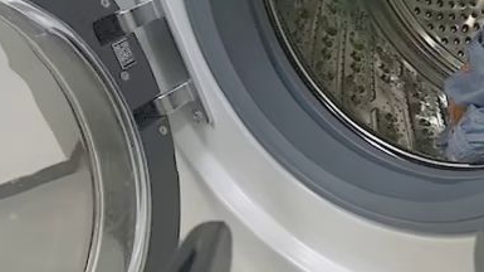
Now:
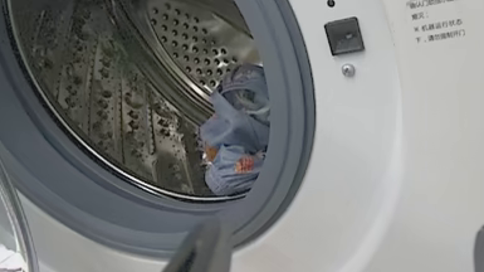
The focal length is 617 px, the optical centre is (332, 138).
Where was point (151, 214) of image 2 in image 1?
[376, 172]
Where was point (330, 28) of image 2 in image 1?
out of view
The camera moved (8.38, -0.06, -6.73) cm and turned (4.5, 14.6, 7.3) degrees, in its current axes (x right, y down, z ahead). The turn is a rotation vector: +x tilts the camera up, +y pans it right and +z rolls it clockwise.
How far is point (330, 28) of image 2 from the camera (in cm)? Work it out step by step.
Match in image 1: out of view, so can't triangulate
Depth by eye ≈ 38.2 cm
